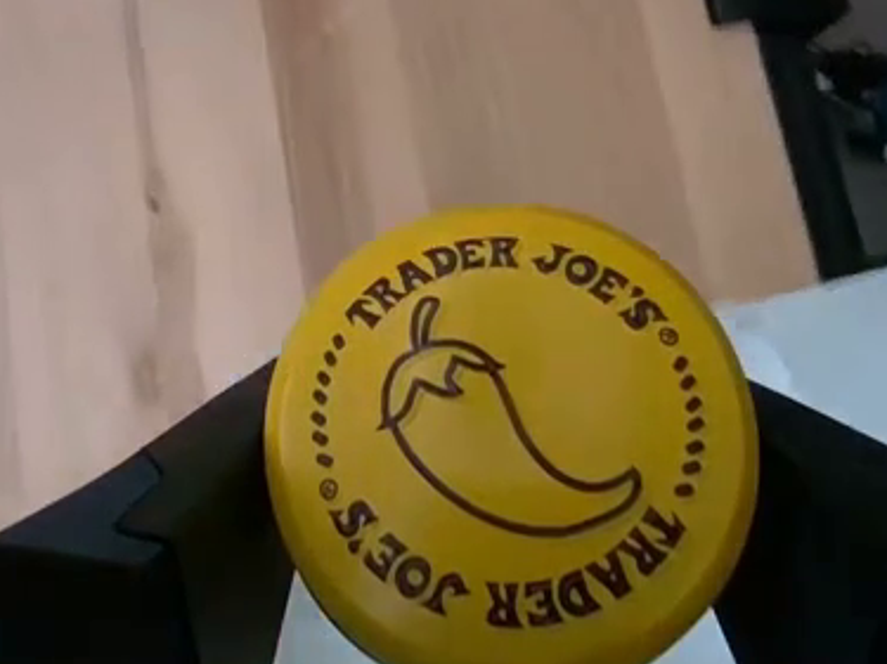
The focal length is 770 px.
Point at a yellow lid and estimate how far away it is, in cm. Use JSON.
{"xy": [514, 438], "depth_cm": 7.4}
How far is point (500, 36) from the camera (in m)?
0.280
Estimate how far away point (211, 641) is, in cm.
6.6
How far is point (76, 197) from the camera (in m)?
0.248
